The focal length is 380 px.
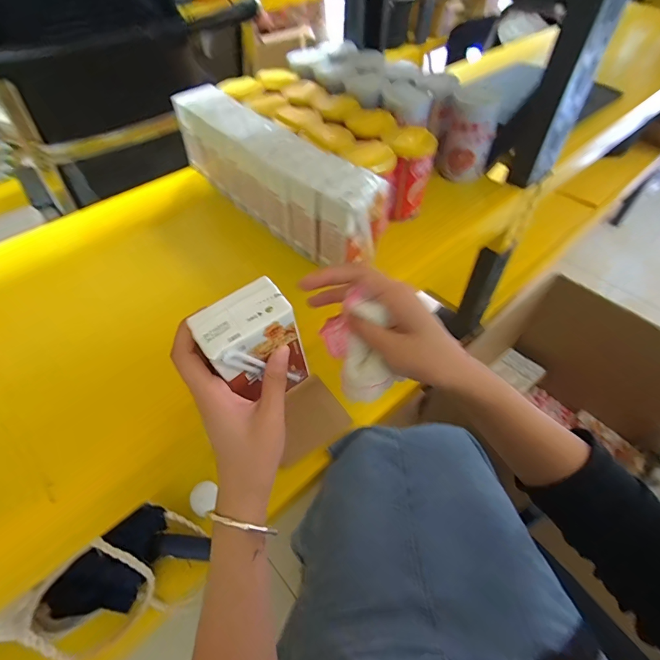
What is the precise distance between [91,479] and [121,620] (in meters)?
0.94

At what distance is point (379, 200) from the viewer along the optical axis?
39.8 cm

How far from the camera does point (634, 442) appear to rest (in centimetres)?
100.3

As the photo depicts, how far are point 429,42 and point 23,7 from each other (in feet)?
6.51

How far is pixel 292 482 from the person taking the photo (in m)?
0.71

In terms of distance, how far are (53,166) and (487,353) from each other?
117.7cm

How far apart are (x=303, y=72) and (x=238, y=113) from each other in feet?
0.54

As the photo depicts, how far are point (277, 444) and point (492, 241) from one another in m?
0.54

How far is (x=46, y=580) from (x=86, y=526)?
96.0cm

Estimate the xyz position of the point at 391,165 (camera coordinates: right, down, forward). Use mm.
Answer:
(72, -191, 442)

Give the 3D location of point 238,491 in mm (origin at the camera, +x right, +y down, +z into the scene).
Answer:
(-65, 114, 268)

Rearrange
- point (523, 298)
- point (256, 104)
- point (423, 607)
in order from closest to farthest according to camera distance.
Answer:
point (423, 607)
point (256, 104)
point (523, 298)

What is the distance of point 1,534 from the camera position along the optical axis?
42.29 inches

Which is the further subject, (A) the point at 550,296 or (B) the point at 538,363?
(B) the point at 538,363

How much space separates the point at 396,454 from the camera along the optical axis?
1.999 feet

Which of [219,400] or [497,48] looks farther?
[497,48]

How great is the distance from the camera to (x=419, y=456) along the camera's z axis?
600mm

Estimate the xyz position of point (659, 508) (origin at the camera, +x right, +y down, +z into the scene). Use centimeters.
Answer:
(27.2, 14.8, 31.3)

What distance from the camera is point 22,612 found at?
1.436 feet

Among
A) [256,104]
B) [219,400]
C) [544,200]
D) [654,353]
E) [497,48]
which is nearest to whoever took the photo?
[219,400]

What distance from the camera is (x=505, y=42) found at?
6.276 ft

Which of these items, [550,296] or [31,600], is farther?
[550,296]

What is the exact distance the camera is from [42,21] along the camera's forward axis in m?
0.75
